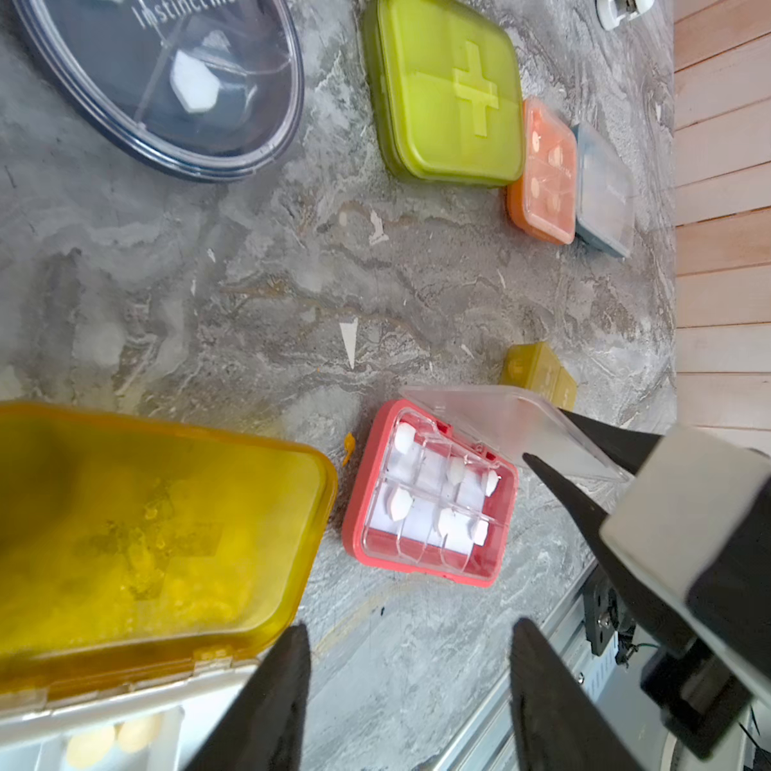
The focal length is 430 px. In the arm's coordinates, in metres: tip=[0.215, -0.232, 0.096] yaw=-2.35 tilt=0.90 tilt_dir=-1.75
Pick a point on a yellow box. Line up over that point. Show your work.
Yellow box: at (104, 533)
Where the gripper would land: (249, 551)
Gap right in the picture ≈ -0.040 m
Gap up in the picture ≈ 0.014 m
Picture right, in the arm's axes = (cos(yaw), sin(yaw)) = (cos(-2.35), sin(-2.35)) = (-0.703, -0.711)
Picture up, in the arm's axes = (-sin(yaw), cos(yaw)) = (0.711, -0.703)
Move = gap right × picture right + gap up × picture up = -0.040 × (-0.703, -0.711) + 0.014 × (0.711, -0.703) = (0.038, 0.019) m
Target = tip + move = (0.215, -0.232) + (0.038, 0.019) = (0.253, -0.213) m
Distance to move = √(0.038² + 0.019²) = 0.042 m
Lined up to begin with (within 0.02 m)? 0.042 ≥ 0.02, so no
